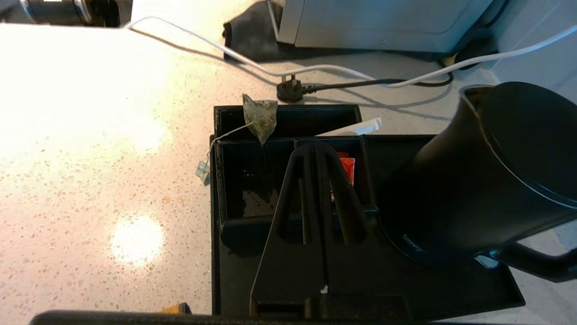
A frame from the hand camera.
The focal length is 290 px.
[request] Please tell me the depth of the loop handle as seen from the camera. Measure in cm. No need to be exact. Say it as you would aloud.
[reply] thirty centimetres
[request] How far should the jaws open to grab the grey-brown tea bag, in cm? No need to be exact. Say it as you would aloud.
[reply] three centimetres
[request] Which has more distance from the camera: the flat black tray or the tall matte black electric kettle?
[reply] the flat black tray
